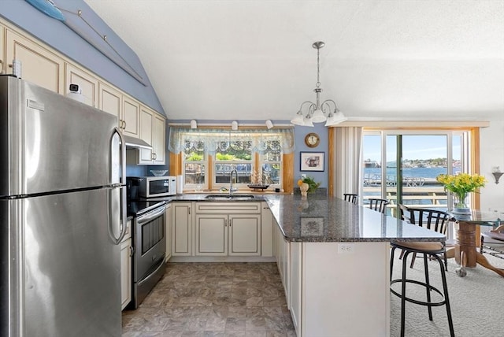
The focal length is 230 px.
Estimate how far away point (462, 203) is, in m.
3.016
